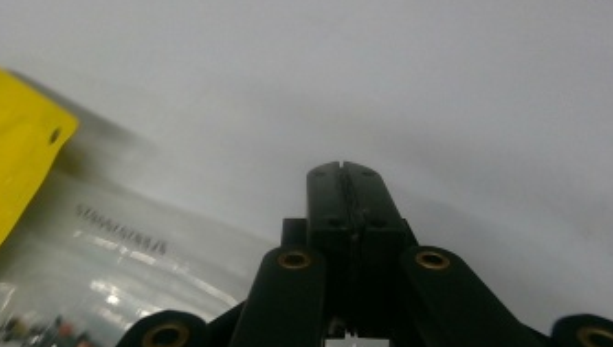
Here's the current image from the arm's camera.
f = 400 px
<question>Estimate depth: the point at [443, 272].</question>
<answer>2.8 inches.</answer>
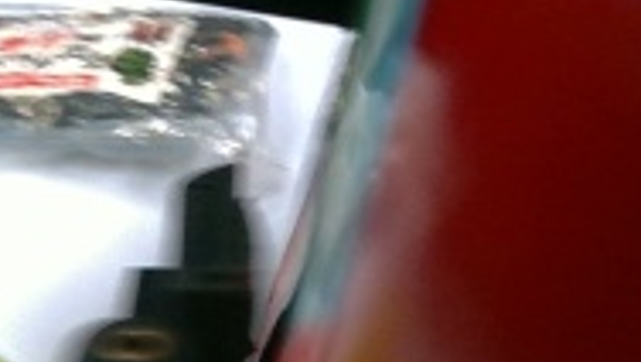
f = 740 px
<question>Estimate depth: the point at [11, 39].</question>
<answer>16.3 inches.</answer>
